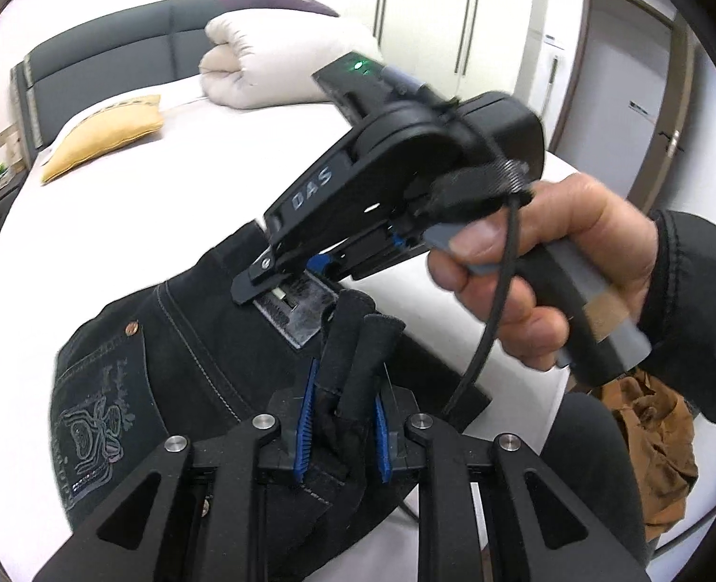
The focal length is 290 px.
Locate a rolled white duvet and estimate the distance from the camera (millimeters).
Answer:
[274,61], 685 millimeters

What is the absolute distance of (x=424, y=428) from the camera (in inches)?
3.08

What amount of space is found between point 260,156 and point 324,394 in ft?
1.496

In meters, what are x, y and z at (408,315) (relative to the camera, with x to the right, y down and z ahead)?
(0.040, 0.019, 0.230)

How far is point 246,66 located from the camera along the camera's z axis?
65.3cm

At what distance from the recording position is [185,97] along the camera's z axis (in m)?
0.958

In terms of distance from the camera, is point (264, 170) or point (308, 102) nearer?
point (264, 170)

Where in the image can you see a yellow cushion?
[104, 137]

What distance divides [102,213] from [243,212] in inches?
9.97

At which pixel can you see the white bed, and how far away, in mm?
(113, 231), 271 mm

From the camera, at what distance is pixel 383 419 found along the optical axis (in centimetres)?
8.7

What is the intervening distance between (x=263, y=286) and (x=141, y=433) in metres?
0.124

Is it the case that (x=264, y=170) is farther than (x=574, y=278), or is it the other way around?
(x=264, y=170)

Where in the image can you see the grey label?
(298, 312)

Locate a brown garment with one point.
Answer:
(653, 449)

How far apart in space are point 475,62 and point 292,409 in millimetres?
3341

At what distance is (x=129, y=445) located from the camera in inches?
4.60

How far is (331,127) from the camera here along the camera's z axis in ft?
1.965

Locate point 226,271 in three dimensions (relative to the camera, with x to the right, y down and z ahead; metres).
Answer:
(-0.096, -0.015, 0.199)

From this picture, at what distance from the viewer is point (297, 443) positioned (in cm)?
7.5

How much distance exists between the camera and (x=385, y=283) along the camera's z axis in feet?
0.823
